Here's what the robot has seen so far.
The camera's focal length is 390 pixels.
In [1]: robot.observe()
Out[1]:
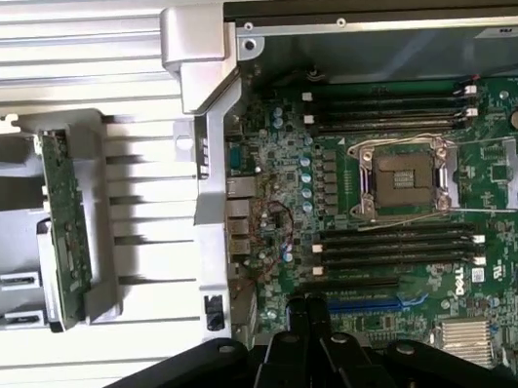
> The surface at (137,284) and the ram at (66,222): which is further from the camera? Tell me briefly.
Probably the surface at (137,284).
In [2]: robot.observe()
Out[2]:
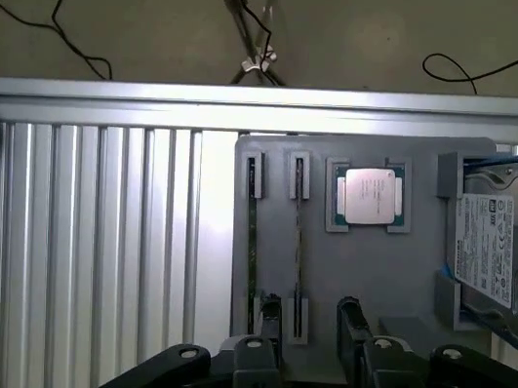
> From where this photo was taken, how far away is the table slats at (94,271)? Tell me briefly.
I'd estimate 324 mm.
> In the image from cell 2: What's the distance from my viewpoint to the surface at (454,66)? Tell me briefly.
Looks like 1128 mm.
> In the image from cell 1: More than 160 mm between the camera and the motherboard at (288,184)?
yes
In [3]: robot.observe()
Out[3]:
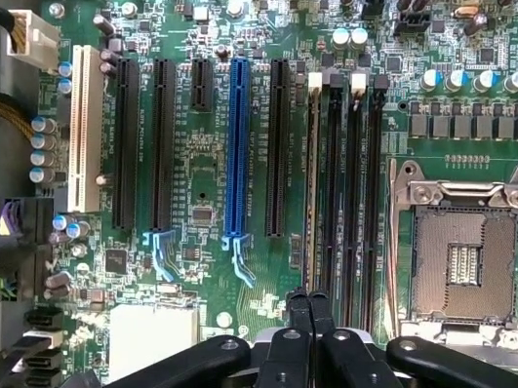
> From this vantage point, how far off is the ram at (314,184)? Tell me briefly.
Looks like 195 mm.
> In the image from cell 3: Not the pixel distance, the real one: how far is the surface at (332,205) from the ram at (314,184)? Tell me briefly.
The distance is about 14 mm.
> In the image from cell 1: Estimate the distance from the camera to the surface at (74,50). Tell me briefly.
I'd say 382 mm.
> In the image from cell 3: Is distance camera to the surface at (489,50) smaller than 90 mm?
no
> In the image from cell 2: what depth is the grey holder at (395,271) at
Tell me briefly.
Its depth is about 297 mm.
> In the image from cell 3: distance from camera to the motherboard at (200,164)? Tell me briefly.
Around 208 mm.
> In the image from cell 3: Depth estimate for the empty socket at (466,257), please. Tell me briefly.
187 mm.
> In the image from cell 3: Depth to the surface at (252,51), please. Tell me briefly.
Close to 204 mm.
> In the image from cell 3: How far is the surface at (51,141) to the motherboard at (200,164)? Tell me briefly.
It's about 85 mm.
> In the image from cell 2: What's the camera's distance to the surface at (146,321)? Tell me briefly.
Looks like 322 mm.
